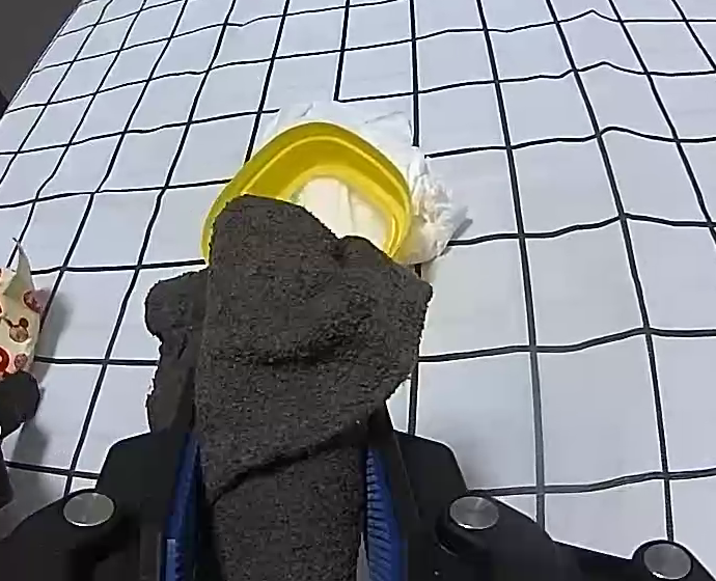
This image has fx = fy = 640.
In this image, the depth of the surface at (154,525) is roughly 0.078 meters.
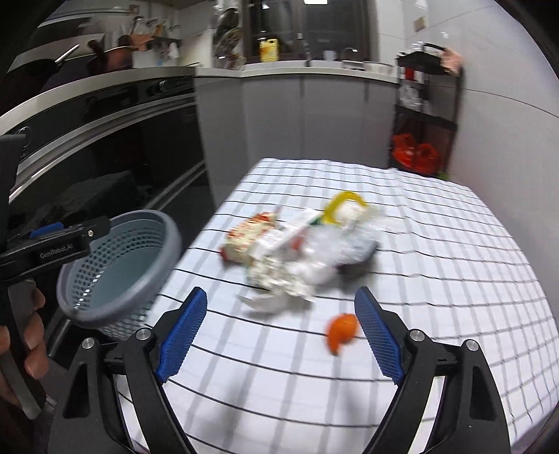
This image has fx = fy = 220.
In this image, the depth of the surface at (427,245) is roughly 0.299 meters.
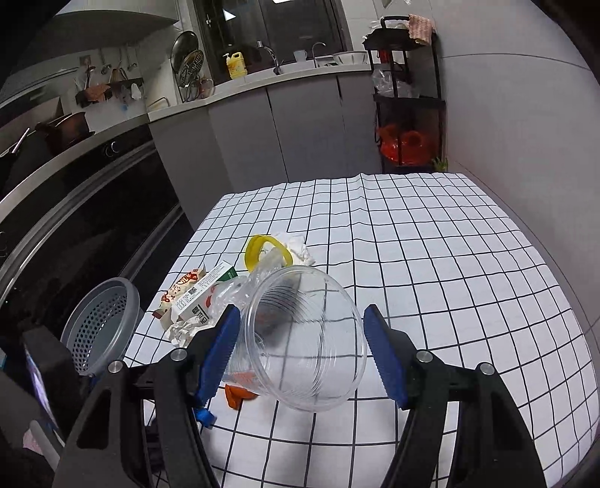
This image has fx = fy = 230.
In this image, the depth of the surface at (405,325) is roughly 0.236 meters.
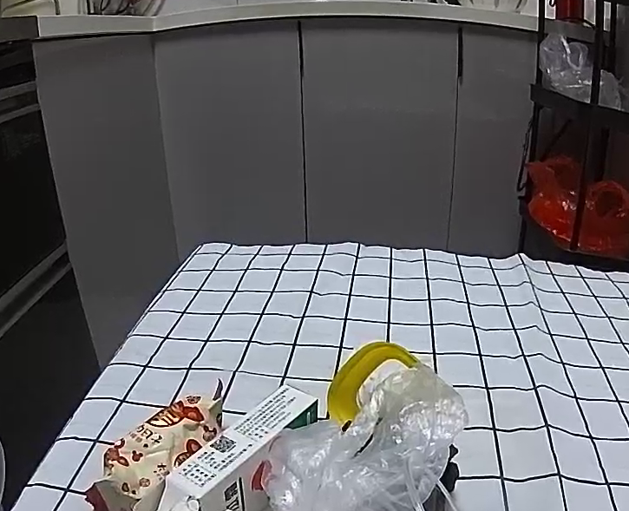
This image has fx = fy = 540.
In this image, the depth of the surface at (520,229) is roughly 1.291 meters.
